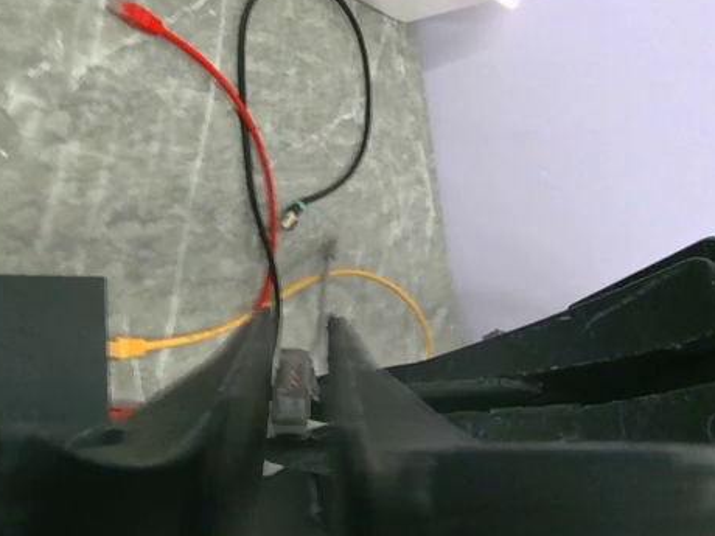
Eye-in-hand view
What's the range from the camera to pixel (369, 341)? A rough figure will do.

0.64 meters.

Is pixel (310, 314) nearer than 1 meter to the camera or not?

Yes.

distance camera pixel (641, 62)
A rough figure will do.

0.72 meters.

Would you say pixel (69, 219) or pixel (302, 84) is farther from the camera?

Pixel (302, 84).

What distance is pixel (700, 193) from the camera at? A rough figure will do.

0.70 meters.

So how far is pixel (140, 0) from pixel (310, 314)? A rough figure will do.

0.30 meters.

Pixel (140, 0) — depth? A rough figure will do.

0.43 meters.

